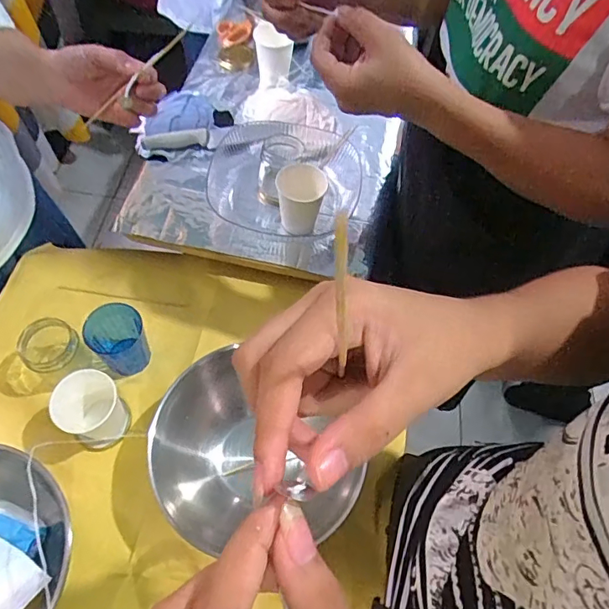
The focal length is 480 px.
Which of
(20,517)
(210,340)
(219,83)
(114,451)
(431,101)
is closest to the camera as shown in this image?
(431,101)

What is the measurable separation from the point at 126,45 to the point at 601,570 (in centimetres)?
177.6

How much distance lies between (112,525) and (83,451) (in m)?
0.099

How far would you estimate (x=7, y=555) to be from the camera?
0.515m

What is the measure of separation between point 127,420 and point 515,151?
0.546 metres

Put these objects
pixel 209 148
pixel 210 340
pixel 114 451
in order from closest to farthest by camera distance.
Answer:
pixel 114 451 < pixel 210 340 < pixel 209 148

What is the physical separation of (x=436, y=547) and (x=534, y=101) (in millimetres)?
422

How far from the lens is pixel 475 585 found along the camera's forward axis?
0.285 m

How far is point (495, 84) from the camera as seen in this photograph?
0.486 meters

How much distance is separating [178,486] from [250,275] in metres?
0.320

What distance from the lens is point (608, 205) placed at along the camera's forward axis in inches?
17.99

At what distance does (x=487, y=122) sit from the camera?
43.3 cm

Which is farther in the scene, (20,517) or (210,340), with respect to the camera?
(210,340)

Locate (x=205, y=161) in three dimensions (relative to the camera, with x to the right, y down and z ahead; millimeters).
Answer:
(-164, -238, 804)

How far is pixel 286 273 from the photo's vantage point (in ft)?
2.383

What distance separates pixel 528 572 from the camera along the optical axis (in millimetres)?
242

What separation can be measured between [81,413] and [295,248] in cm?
36.7

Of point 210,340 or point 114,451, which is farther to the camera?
point 210,340

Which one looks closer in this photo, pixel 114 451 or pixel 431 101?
pixel 431 101

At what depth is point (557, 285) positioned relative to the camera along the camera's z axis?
327 mm

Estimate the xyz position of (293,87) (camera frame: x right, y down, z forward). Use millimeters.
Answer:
(-21, -405, 903)

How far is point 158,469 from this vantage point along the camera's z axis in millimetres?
546

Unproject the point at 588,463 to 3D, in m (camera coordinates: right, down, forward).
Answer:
(0.124, 0.070, 0.212)
